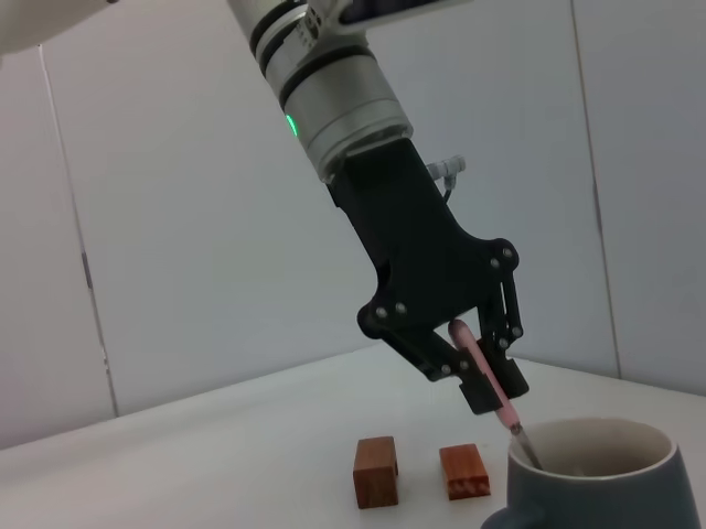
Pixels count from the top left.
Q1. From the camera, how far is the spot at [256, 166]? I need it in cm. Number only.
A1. 93

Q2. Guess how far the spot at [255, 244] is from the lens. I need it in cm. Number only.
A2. 93

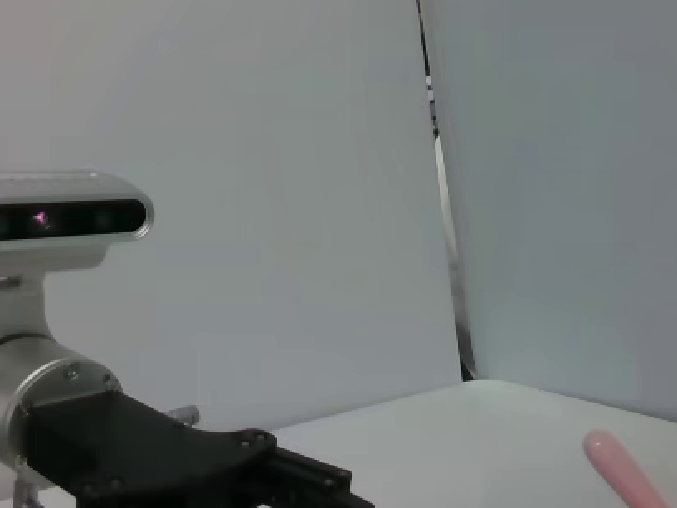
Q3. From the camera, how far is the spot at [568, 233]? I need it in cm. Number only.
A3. 86

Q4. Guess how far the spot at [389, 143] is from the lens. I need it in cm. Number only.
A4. 99

